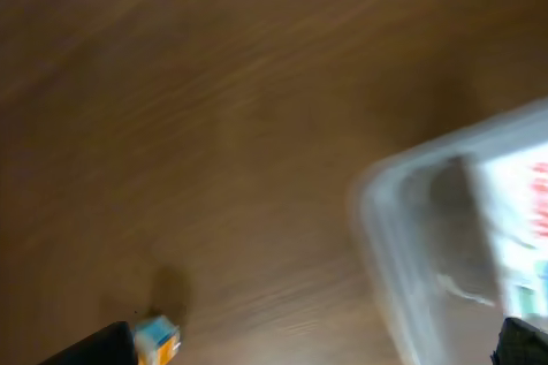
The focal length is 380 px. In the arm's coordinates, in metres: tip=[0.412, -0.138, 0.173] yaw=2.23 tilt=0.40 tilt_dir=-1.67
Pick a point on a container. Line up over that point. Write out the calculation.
Container: at (427, 223)
Where the gripper would land: (392, 211)
Error right in the image ≈ 0.024 m
Error up in the image ≈ -0.008 m
Image right, in the arm's axes = (cos(yaw), sin(yaw)) = (cos(2.23), sin(2.23)) = (-0.612, 0.790)
Image up, in the arm's axes = (-sin(yaw), cos(yaw)) = (-0.790, -0.612)
Move = error right × image right + error up × image up = 0.024 × (-0.612, 0.790) + (-0.008) × (-0.790, -0.612) = (-0.008, 0.024) m
New position = tip + move = (0.412, -0.138) + (-0.008, 0.024) = (0.404, -0.114) m
Distance to move = √((-0.008)² + 0.024²) = 0.025 m
Already lined up (within 0.02 m)? 0.025 ≥ 0.02, so no
